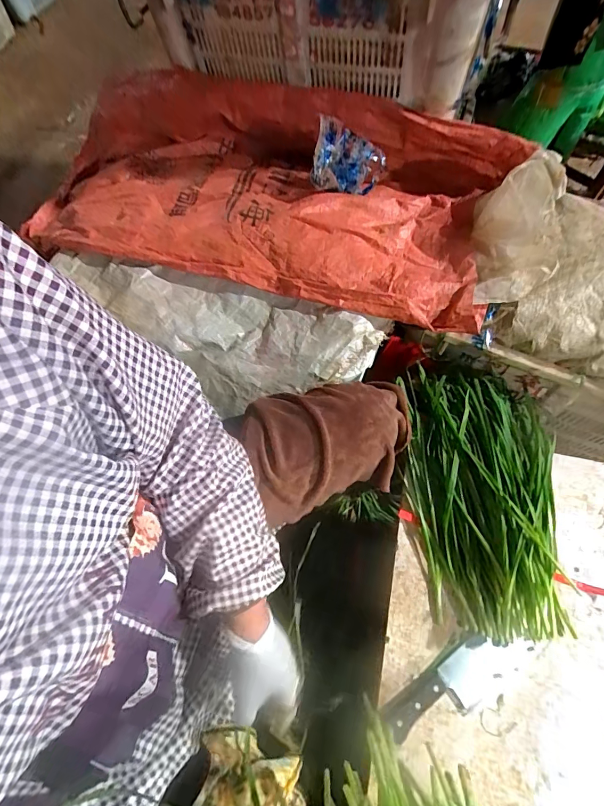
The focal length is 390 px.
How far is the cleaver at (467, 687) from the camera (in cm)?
53.0
